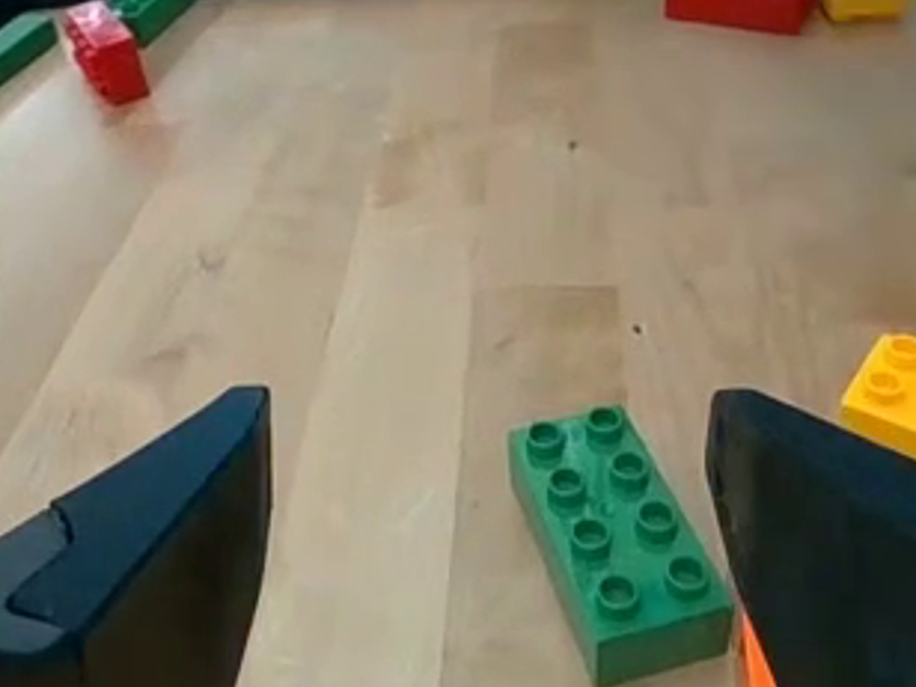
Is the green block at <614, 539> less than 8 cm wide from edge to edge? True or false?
true

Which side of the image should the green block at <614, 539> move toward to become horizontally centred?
left

